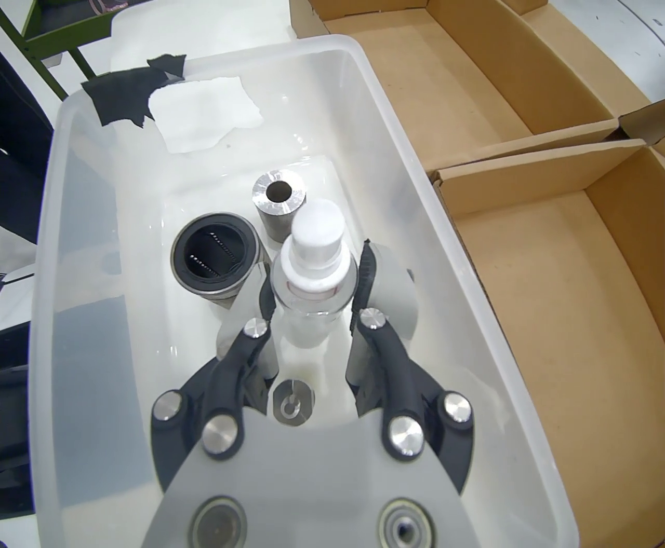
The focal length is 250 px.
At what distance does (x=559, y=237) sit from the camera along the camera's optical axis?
8.50 inches

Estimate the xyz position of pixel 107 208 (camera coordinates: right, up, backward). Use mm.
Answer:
(-150, 40, -172)

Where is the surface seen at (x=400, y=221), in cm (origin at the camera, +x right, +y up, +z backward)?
(4.8, 2.7, -15.0)

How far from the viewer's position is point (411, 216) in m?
0.135

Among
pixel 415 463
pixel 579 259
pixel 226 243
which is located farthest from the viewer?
pixel 579 259

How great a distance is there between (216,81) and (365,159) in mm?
113

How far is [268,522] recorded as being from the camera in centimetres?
4.4

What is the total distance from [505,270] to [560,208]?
9.9 cm

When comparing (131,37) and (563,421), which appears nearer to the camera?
(563,421)

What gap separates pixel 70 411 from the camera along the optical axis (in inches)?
4.29

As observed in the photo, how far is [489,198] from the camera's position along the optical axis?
200mm

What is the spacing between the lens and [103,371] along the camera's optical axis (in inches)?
5.65

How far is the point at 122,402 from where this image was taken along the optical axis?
0.157 meters

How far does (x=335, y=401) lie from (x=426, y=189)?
153 millimetres

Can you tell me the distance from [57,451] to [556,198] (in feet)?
1.304

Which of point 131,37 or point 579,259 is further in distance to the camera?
point 131,37

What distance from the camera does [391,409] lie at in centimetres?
6.2

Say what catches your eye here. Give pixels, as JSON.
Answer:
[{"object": "clear plastic bin", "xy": [406, 171]}]
